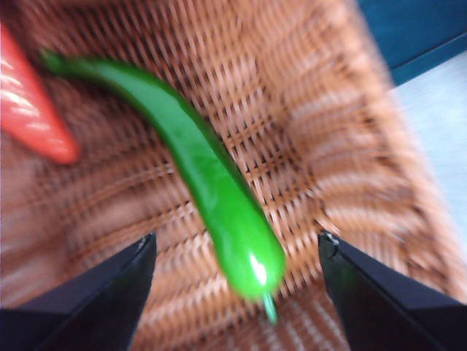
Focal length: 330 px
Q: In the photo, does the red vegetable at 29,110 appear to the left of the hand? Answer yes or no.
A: Yes
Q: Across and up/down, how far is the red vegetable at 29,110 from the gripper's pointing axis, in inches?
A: Left: 3.9 inches / up: 1.8 inches
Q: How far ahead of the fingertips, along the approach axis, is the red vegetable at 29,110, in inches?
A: 1.8 inches
